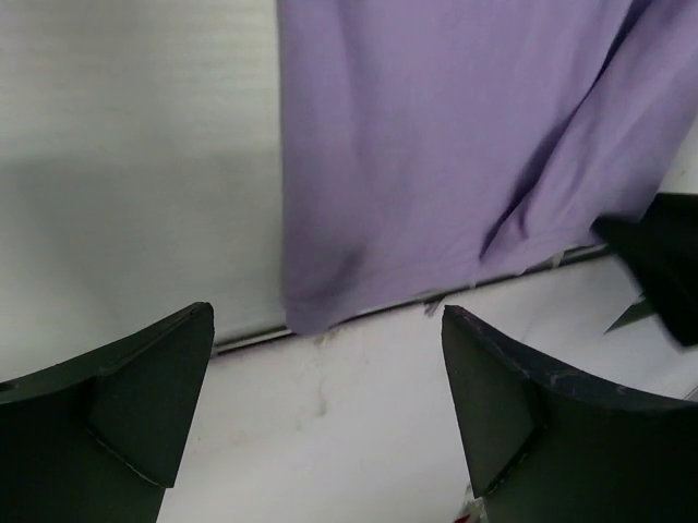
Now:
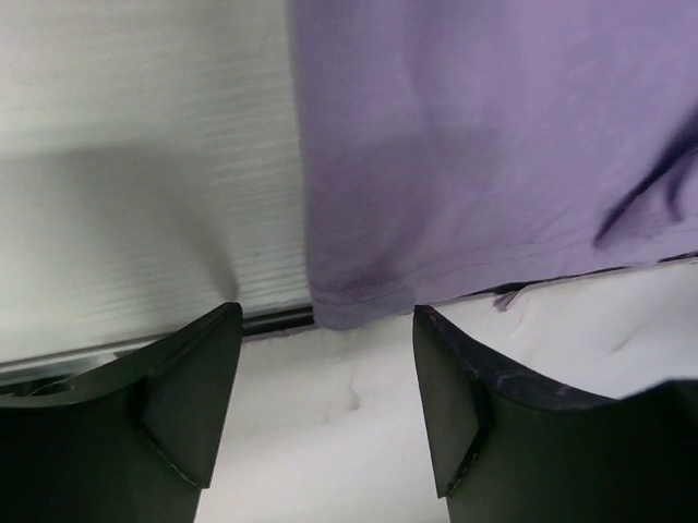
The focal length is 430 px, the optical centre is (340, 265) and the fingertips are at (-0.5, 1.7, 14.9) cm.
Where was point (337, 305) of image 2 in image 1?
[308, 312]
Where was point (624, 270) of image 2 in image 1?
[508, 278]
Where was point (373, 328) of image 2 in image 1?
[335, 334]
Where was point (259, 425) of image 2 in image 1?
[228, 438]
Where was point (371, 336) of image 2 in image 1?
[335, 343]
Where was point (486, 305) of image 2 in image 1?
[420, 313]
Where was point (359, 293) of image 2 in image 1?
[324, 302]
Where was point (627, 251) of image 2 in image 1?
[499, 262]
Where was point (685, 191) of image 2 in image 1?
[531, 218]
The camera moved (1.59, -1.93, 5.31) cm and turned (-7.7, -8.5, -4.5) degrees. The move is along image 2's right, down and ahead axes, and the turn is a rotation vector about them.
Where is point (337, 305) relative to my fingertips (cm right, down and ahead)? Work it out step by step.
Same point in image 1: (308, 312)
Lens distortion: small
Corrected for the turn = (308, 312) rotated by (7.7, 8.5, 4.5) degrees = (371, 254)
Shift in y = 254 − 305 = -51 px
Pixels from centre = 254 − 265 = -11 px
Depth = (focal length × move down − pixels from centre × move ahead) ÷ shift = (430 × (-1.93) − (-11) × 5.31) ÷ (-51) = (-829.9 − (-58.41)) ÷ (-51) = -771.49 ÷ (-51) = 15.1 cm
Right of the camera = (x − centre x) × depth ÷ focal length = (337 − 340) × 15.1 ÷ 430 = -0.1 cm
Down from the camera = (y − centre y) × depth ÷ focal length = (305 − 265) × 15.1 ÷ 430 = 1.4 cm
From the fingertips = (right, down, depth) − fingertips = (-0.1, 1.4, 15.1) − (-0.5, 1.7, 14.9) = (0.4, -0.3, 0.2) cm
If I closed now, would that point be between the fingertips? yes
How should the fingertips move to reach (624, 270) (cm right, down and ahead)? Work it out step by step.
Same point in image 1: (508, 278)
Lens distortion: small
Corrected for the turn = (508, 278) rotated by (7.7, 8.5, 4.5) degrees = (588, 236)
Shift in x = 588 − 624 = -36 px
Pixels from centre = 588 − 340 = 248 px
Depth = (focal length × move right − pixels from centre × move ahead) ÷ shift = (430 × 1.59 − 248 × 5.31) ÷ (-36) = (683.7 − 1316.88) ÷ (-36) = -633.18 ÷ (-36) = 17.6 cm
Right of the camera = (x − centre x) × depth ÷ focal length = (624 − 340) × 17.6 ÷ 430 = 11.6 cm
Down from the camera = (y − centre y) × depth ÷ focal length = (270 − 265) × 17.6 ÷ 430 = 0.2 cm
From the fingertips = (right, down, depth) − fingertips = (11.6, 0.2, 17.6) − (-0.5, 1.7, 14.9) = (12.1, -1.5, 2.7) cm
If I closed now, would that point be between the fingertips? no
